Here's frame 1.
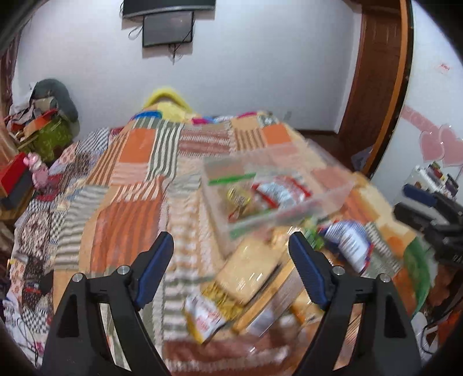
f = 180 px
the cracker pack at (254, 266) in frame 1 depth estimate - 0.189 m
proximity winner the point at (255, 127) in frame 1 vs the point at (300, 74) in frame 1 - the point at (255, 127) in frame 1
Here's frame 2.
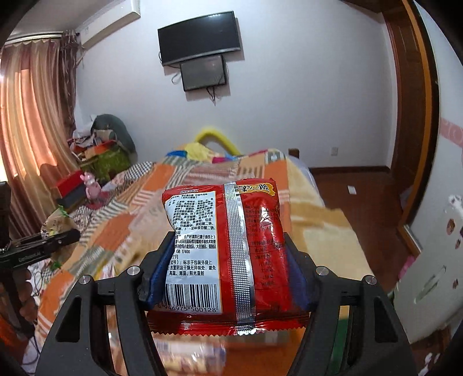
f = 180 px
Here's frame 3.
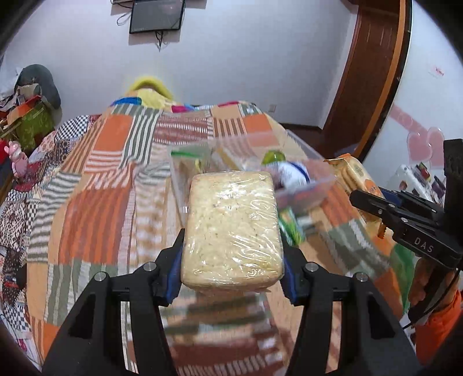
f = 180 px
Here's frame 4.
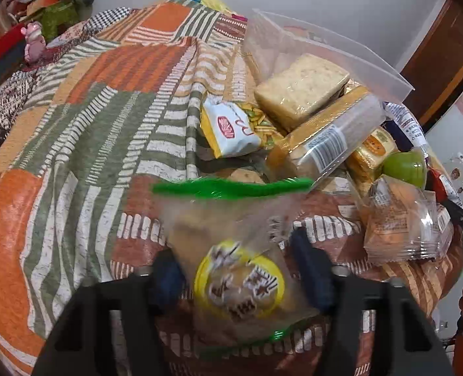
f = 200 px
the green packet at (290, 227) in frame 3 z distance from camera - 0.231 m
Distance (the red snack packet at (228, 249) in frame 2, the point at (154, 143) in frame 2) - 1.895 m
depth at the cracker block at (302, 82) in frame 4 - 0.145 m
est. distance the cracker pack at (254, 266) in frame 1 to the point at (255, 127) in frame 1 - 0.616 m
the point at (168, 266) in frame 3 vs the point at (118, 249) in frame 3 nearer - the point at (168, 266) in frame 3
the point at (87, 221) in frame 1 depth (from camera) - 0.307 m
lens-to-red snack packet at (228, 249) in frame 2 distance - 0.090 m
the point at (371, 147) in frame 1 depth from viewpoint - 1.330 m
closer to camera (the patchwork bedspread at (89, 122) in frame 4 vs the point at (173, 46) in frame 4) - the patchwork bedspread at (89, 122) in frame 4
